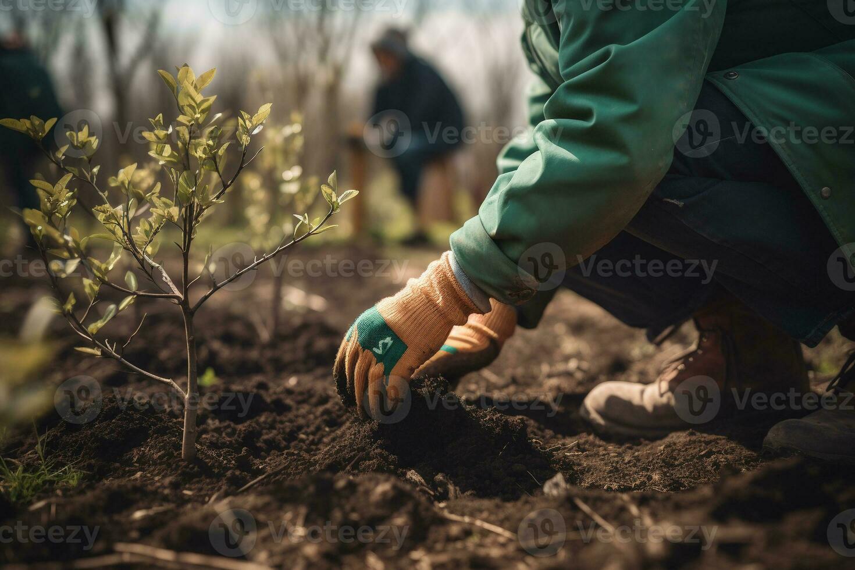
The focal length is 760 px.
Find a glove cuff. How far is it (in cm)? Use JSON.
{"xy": [428, 307], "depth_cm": 92.0}
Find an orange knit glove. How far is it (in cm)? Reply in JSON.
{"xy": [399, 339], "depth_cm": 92.2}
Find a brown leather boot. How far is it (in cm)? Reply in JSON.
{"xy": [706, 378], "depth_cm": 110.0}
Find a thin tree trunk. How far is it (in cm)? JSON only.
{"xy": [192, 389], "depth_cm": 89.0}
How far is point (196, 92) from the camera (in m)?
0.804
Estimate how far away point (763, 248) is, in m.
0.925
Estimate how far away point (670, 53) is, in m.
0.820
